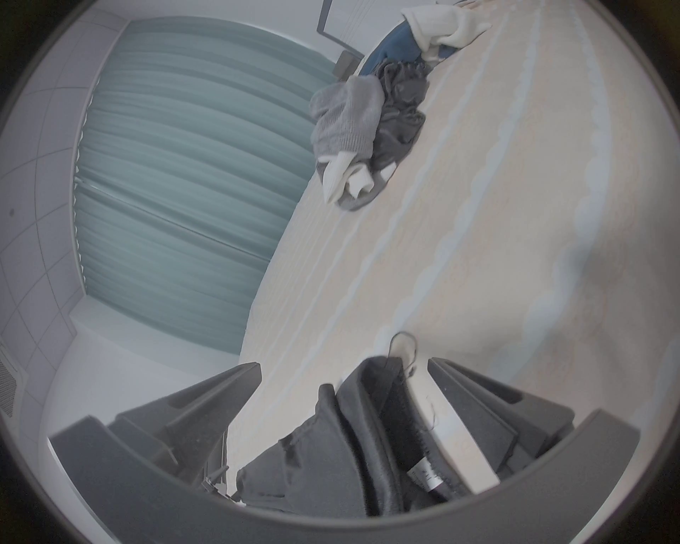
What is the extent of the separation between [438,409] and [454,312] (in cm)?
5.9

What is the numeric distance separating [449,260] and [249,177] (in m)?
1.54

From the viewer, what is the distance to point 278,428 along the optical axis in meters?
0.24

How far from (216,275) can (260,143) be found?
4.090 feet

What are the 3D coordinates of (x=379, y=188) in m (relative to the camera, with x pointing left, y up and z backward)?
(-0.054, 0.111, -0.229)

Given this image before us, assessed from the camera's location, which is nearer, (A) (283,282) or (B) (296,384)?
(B) (296,384)

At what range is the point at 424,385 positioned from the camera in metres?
0.10

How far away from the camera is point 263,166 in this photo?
1219 millimetres

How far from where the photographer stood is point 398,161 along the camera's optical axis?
20.9cm

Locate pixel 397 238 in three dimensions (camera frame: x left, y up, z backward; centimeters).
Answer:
(-5.6, 3.3, -17.2)

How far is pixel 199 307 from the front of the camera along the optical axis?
5.579 ft

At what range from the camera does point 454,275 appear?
0.11m

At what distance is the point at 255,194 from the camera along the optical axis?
4.305 ft

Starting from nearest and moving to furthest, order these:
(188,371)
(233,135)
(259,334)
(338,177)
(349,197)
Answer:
(338,177) → (349,197) → (259,334) → (233,135) → (188,371)

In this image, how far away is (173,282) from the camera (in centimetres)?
148.5

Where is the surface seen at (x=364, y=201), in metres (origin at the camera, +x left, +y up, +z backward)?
(-0.035, 0.100, -0.248)

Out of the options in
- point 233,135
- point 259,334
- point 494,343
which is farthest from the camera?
point 233,135

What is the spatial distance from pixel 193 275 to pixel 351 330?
1968 mm

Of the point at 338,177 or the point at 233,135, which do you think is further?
the point at 233,135

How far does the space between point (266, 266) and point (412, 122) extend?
1.65 meters

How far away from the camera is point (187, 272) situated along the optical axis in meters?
1.49

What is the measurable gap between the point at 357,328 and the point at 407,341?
62 mm
